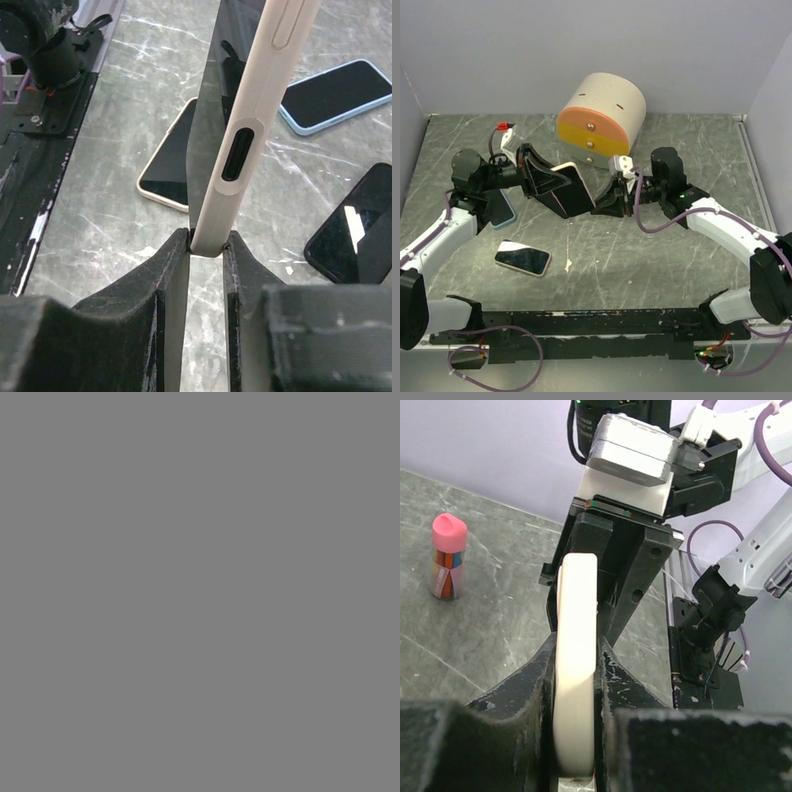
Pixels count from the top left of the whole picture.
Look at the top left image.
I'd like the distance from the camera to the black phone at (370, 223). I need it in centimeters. 34.7
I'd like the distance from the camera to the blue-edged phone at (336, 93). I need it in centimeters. 43.5
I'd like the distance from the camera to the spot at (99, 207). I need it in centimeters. 39.4
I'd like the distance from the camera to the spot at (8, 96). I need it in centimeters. 47.9
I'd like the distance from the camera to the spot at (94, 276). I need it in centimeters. 35.4
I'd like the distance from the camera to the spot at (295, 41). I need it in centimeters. 7.9
